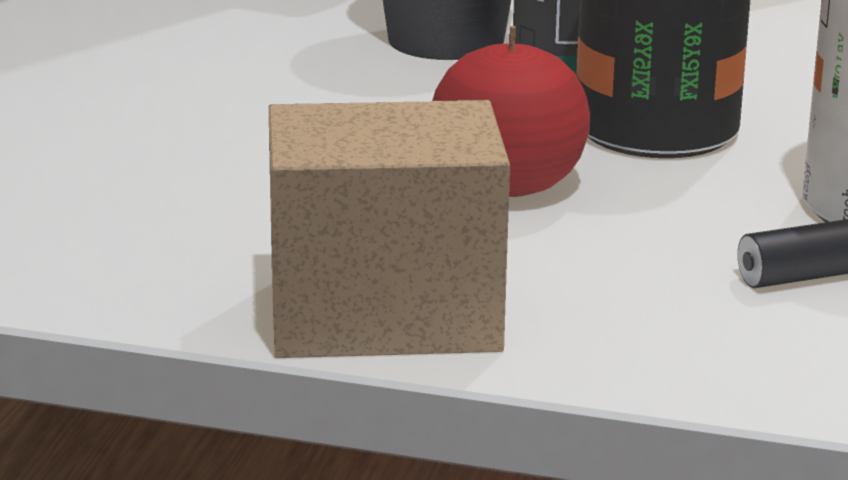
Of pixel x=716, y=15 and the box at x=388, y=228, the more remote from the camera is pixel x=716, y=15.
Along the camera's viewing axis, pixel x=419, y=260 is 27.9 inches out.
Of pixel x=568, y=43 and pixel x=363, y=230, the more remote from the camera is pixel x=568, y=43.
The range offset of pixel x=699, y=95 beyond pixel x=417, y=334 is 6.2 inches.
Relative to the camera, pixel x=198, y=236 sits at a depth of 32.0 inches.
